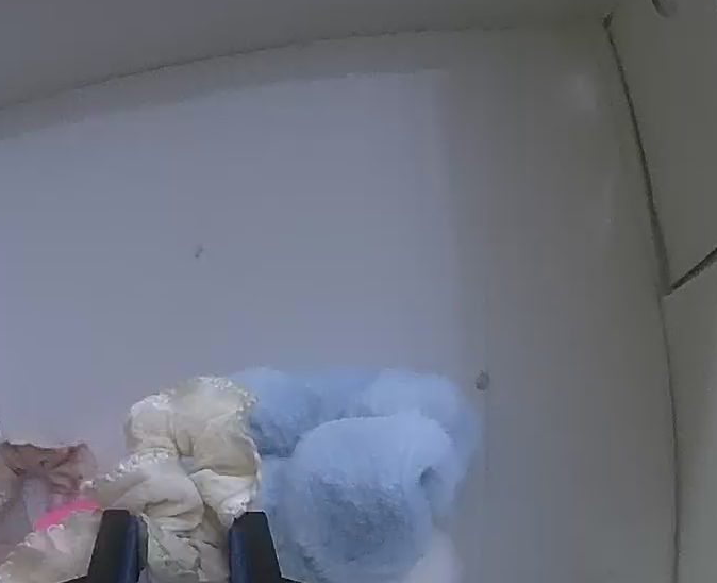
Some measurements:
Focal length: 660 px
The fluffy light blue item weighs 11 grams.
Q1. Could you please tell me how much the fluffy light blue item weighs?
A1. 11 grams

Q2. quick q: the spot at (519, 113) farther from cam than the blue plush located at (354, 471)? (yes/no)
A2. yes

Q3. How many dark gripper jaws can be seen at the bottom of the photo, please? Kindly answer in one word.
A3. Two

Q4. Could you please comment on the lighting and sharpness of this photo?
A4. The photo is rather dim and slightly soft, with muted colours.

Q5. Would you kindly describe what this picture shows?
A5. A gripper's two dark jaws are at the bottom edge beside soft, bunched-up fabric items, which lie on a pale, mostly empty surface.

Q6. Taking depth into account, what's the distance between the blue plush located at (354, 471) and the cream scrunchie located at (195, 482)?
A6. 3.5 centimetres

